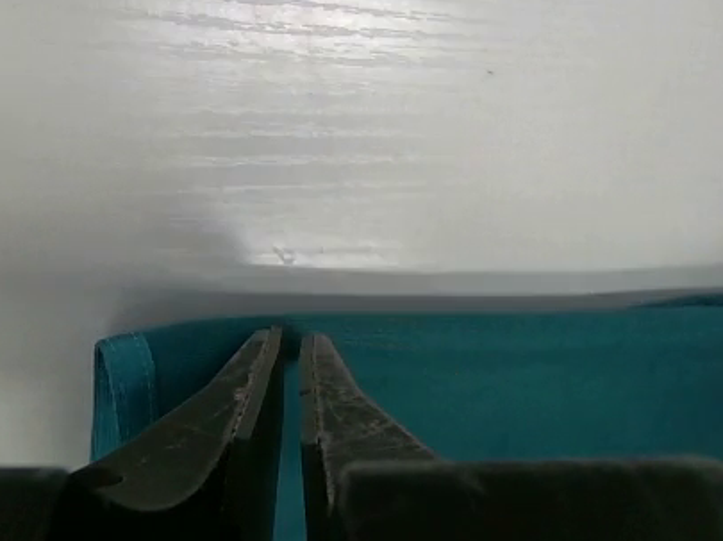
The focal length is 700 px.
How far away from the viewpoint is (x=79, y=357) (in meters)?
0.151

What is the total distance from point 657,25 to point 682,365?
0.365ft

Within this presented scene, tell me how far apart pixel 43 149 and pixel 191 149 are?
3.0 centimetres

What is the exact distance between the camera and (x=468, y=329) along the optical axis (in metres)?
0.194

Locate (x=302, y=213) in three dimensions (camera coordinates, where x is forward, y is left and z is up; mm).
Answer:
(164, 14, 13)

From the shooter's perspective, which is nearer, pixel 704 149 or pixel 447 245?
pixel 447 245

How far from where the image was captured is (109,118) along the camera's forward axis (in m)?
0.137

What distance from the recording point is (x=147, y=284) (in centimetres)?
15.2

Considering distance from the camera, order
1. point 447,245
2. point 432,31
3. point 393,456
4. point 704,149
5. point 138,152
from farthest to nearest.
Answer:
point 704,149, point 447,245, point 432,31, point 138,152, point 393,456

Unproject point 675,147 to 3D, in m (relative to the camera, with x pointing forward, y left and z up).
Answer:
(0.214, -0.094, 0.037)

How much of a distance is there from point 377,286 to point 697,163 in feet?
0.371

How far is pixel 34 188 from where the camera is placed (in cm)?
13.5

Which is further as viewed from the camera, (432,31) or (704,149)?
(704,149)

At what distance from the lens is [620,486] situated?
3.4cm

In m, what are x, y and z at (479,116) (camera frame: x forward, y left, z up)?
(0.177, -0.029, 0.039)

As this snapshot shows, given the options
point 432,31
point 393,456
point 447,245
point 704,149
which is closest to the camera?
point 393,456

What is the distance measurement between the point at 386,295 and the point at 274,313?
1.23 inches

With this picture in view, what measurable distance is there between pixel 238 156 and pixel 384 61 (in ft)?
0.133

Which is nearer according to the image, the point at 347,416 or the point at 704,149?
the point at 347,416

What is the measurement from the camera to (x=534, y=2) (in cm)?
17.4

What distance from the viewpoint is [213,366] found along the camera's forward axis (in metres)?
0.117

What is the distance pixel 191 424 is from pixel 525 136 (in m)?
0.127

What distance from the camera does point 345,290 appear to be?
0.177m
